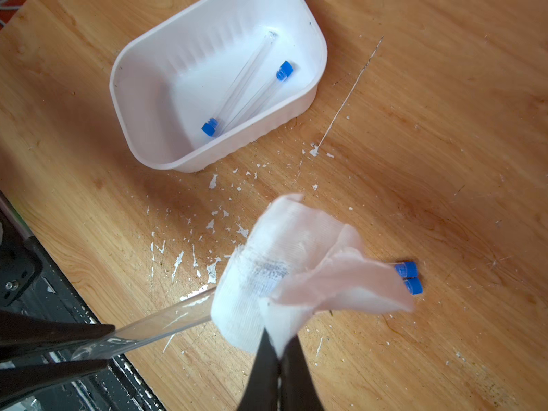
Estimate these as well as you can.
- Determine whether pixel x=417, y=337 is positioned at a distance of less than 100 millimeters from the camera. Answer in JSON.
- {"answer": false}
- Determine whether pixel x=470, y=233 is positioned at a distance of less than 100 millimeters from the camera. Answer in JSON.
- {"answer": false}
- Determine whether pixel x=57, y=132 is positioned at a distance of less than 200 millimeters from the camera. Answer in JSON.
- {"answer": false}
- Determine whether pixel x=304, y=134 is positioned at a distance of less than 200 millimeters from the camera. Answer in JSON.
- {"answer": false}
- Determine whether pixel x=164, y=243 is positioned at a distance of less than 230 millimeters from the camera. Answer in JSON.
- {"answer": false}
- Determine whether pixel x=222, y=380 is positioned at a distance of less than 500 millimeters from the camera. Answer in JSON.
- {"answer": true}
